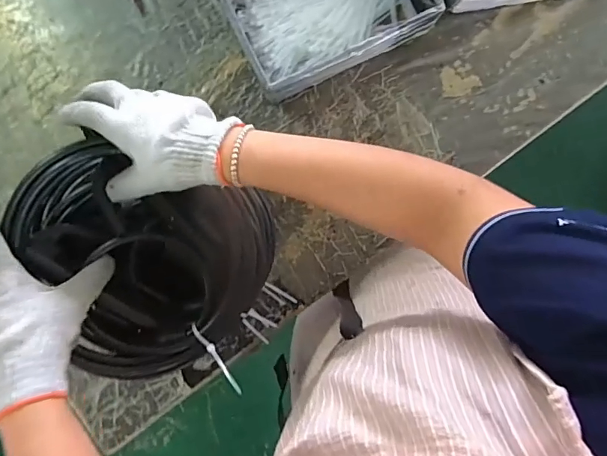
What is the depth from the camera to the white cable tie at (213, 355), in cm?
43.9
